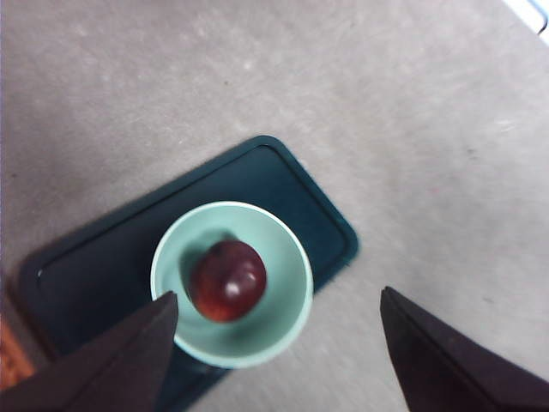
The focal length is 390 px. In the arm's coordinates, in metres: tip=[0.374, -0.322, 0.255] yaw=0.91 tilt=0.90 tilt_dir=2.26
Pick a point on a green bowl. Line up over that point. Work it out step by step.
Green bowl: at (291, 309)
Going straight down, the gripper lands at: (209, 376)
Error right in the picture ~ 0.057 m
Error up in the picture ~ 0.047 m
Picture right, in the arm's axes = (cos(yaw), sin(yaw)) = (cos(0.91), sin(0.91)) = (0.614, 0.790)
Picture up, in the arm's axes = (-sin(yaw), cos(yaw)) = (-0.790, 0.614)
Move = error right * picture right + error up * picture up = 0.057 * (0.614, 0.790) + 0.047 * (-0.790, 0.614) = (-0.002, 0.074) m
New position = tip + move = (0.374, -0.322) + (-0.002, 0.074) = (0.372, -0.248) m
Distance to move = sqrt((-0.002)**2 + 0.074**2) = 0.074 m
Lined up before moving (within 0.02 m)? 0.074 >= 0.02, so no
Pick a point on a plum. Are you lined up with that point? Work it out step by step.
Plum: at (227, 281)
Going straight down, the gripper lands at: (209, 376)
Error right in the picture ~ 0.003 m
Error up in the picture ~ 0.062 m
Picture right, in the arm's axes = (cos(yaw), sin(yaw)) = (cos(0.91), sin(0.91)) = (0.614, 0.790)
Picture up, in the arm's axes = (-sin(yaw), cos(yaw)) = (-0.790, 0.614)
Move = error right * picture right + error up * picture up = 0.003 * (0.614, 0.790) + 0.062 * (-0.790, 0.614) = (-0.047, 0.040) m
New position = tip + move = (0.374, -0.322) + (-0.047, 0.040) = (0.327, -0.282) m
Distance to move = sqrt((-0.047)**2 + 0.040**2) = 0.062 m
Lined up (within 0.02 m)? 0.062 >= 0.02, so no
